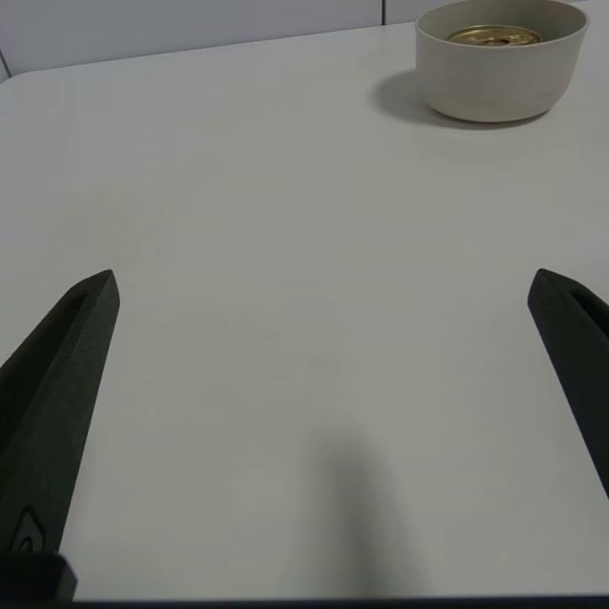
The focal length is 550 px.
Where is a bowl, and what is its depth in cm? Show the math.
Location: (501, 81)
Edges: (415, 61), (577, 61)
Span in the image = 577 - 415 = 162 px
Actual span ~ 10.4 cm
Distance from the camera = focal length * actual span / span in the image = 550 * 10.4 / 162 = 35.3 cm
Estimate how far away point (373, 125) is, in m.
0.407
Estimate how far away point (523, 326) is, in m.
0.243
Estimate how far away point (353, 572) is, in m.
0.174
